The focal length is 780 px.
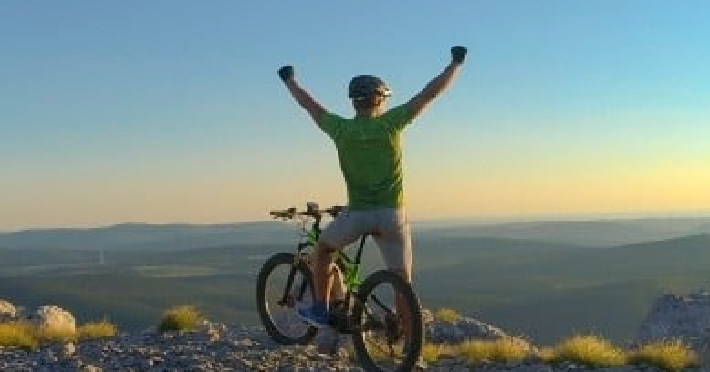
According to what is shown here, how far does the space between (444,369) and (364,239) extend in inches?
90.2

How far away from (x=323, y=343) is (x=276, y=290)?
124 centimetres

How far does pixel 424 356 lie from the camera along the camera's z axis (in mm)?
10790

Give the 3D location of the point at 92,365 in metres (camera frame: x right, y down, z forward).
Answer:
(-3.34, 2.28, 9.53)

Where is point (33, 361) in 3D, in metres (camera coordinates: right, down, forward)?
(-4.24, 2.33, 9.85)

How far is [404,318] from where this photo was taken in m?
8.78

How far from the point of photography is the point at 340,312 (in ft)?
30.6

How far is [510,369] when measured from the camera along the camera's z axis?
1054 cm

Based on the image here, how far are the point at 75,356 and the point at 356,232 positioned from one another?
4.45 m

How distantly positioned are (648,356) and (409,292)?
4752mm

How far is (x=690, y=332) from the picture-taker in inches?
701

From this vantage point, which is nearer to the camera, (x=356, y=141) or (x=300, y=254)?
(x=356, y=141)

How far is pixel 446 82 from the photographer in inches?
329

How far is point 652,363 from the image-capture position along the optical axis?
11309 millimetres

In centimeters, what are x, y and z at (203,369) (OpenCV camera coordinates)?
(-187, 226, 935)

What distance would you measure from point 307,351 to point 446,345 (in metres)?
2.67

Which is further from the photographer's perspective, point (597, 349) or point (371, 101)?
point (597, 349)

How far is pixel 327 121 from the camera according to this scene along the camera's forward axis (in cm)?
890

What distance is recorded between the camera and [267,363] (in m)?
9.80

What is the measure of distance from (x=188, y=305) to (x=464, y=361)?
5.97 metres
